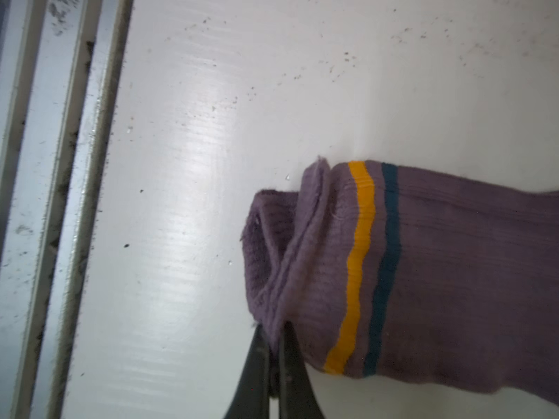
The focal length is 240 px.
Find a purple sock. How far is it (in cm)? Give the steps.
Pixel: (436, 272)
Opposite edges: (413, 382), (439, 172)
Size in the image = √((439 − 413)² + (382 − 172)²) = 212 px
Physical size ≈ 10.1 cm
Distance from the camera = focal length × physical size ÷ size in the image = 240 × 10.1 ÷ 212 = 11.4 cm
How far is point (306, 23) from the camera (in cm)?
12.8
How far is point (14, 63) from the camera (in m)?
0.13
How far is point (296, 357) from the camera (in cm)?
7.3
